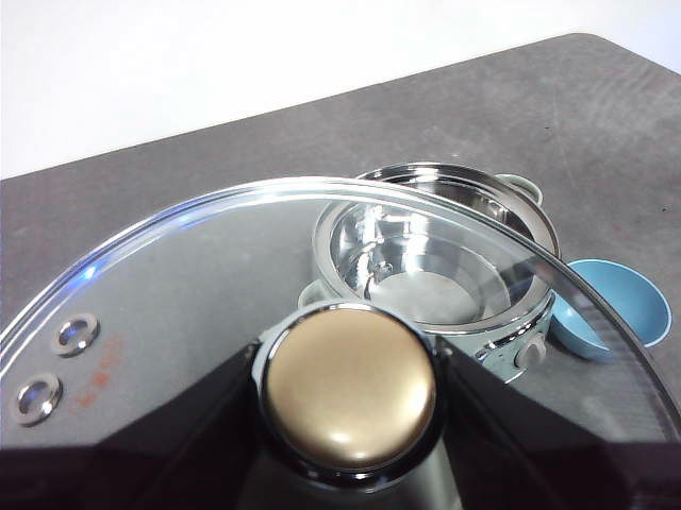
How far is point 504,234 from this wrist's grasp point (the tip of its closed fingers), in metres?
0.10

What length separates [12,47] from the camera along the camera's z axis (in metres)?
0.67

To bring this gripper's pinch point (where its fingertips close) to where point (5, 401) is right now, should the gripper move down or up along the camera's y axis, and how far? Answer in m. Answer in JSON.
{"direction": "down", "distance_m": 0.019}

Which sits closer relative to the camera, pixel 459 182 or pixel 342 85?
pixel 459 182

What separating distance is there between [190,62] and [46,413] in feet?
2.44

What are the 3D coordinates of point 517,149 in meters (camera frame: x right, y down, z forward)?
(0.279, -0.177, 0.800)

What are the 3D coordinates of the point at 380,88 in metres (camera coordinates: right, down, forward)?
(0.063, -0.334, 0.963)

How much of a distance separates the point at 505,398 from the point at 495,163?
28.86 inches

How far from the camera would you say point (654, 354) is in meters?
0.53

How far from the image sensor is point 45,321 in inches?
6.50

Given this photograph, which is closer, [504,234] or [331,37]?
[504,234]

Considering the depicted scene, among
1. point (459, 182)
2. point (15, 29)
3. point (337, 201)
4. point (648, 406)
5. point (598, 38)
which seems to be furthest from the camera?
point (598, 38)

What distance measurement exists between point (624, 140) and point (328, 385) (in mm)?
866

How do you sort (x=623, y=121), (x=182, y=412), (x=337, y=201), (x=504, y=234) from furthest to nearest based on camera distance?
(x=623, y=121) → (x=337, y=201) → (x=504, y=234) → (x=182, y=412)

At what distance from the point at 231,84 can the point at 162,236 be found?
728mm

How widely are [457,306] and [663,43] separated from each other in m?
1.23

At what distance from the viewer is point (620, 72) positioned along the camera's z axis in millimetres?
961

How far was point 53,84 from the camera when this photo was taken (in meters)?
0.72

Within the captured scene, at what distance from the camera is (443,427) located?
109 millimetres

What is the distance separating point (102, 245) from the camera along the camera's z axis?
17.9 cm

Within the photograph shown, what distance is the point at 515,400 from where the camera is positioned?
3.69 inches

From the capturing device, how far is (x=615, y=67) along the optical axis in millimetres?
976

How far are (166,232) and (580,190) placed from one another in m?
0.68

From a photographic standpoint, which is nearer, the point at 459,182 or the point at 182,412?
the point at 182,412

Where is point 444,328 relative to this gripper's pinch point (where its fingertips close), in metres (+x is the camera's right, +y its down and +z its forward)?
(0.078, 0.033, 0.262)

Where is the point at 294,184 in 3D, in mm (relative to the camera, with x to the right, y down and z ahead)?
(-23, -30, 204)

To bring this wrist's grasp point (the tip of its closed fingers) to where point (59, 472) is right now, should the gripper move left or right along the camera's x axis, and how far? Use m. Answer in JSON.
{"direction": "left", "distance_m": 0.032}
